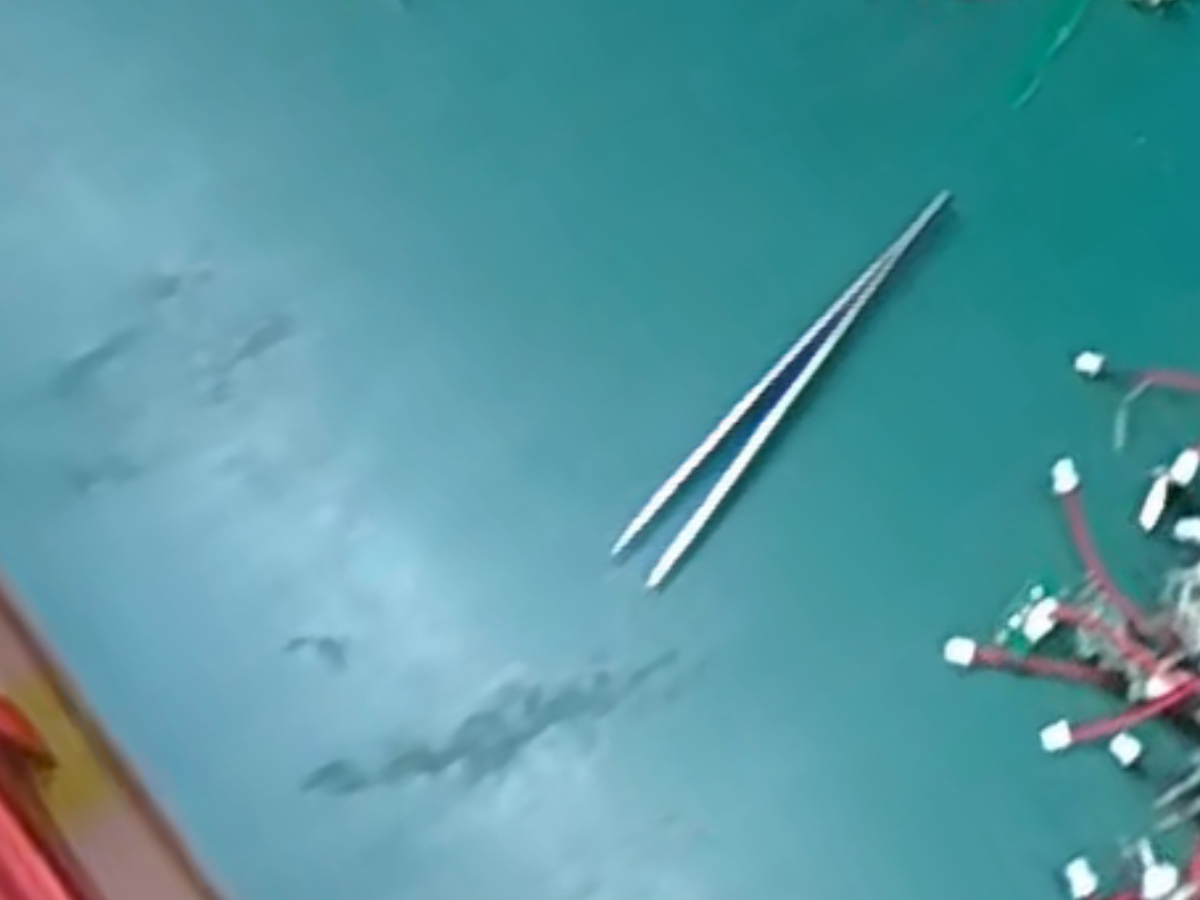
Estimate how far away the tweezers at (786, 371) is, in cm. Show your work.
Opposite edges: (951, 195), (644, 580)
Real size across the line of sight ≈ 10.1 cm
Apparent size = √((951 − 644)² + (580 − 195)²) = 492 px
Focal length ≈ 1730 px
Depth = focal length × real size / apparent size = 1730 × 10.1 / 492 = 35.5 cm
